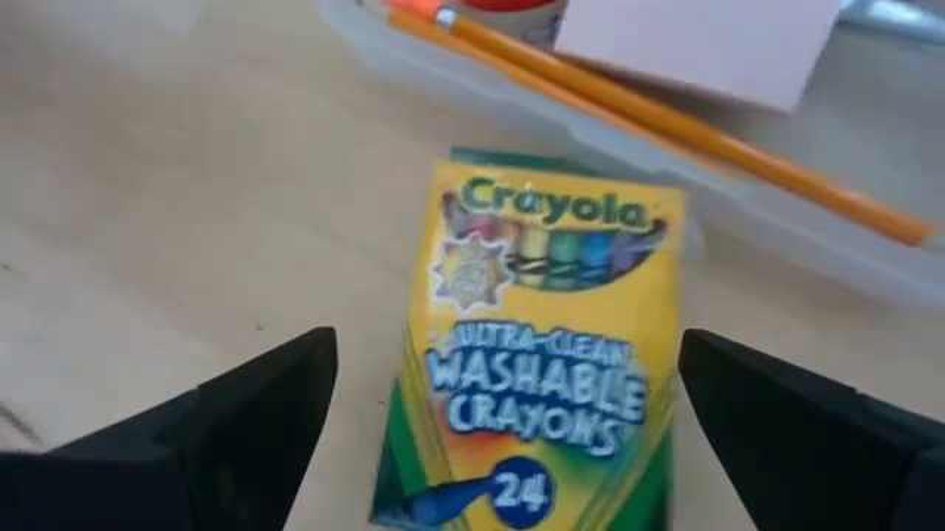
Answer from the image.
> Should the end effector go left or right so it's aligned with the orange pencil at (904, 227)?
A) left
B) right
B) right
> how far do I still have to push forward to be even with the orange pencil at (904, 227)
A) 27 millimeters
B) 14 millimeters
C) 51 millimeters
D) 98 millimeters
C) 51 millimeters
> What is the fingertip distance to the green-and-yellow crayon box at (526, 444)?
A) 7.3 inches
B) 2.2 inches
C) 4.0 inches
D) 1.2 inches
D) 1.2 inches
